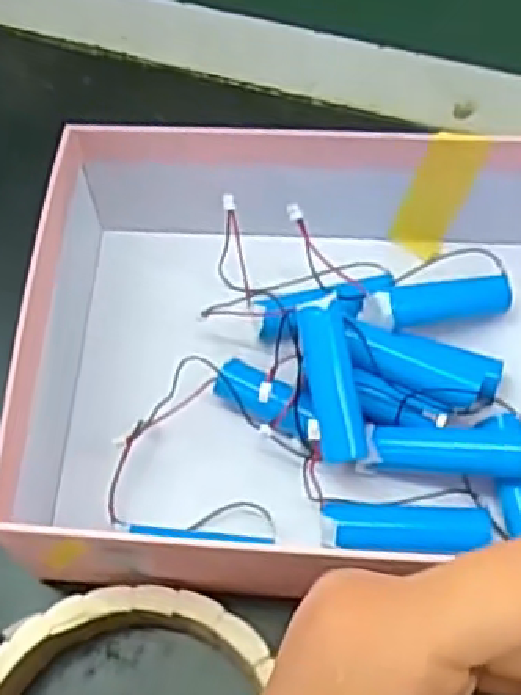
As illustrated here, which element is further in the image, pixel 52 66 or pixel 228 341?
pixel 52 66

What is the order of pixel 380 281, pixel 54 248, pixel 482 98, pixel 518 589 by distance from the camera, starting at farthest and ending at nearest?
pixel 482 98
pixel 380 281
pixel 54 248
pixel 518 589

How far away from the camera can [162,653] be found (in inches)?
10.55

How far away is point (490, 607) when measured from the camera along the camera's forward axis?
0.501 ft

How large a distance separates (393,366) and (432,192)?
6.2 centimetres

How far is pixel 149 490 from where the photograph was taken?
0.286 meters

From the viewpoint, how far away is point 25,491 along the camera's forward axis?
27.9 cm

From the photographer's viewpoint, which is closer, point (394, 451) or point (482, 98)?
point (394, 451)

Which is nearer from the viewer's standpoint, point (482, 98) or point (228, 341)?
point (228, 341)

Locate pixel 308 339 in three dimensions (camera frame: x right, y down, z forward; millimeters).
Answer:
(14, -2, 275)

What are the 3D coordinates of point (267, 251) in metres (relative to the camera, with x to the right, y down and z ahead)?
(0.002, -0.033, 0.315)

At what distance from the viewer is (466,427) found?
0.938ft

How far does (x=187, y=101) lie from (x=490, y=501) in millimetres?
198

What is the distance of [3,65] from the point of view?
0.381 metres

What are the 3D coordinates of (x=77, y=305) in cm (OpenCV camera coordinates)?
(-6.3, -1.5, 30.8)

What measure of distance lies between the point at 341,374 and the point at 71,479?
0.314 ft

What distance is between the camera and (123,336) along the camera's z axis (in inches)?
12.26

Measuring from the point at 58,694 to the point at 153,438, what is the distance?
8.2 centimetres

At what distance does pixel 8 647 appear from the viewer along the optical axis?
0.249 meters

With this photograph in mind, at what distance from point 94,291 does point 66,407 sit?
4.8cm

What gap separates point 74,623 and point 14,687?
0.026m

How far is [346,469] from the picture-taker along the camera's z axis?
28.5 cm

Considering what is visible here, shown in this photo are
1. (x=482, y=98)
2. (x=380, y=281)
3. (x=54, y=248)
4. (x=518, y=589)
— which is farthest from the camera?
(x=482, y=98)
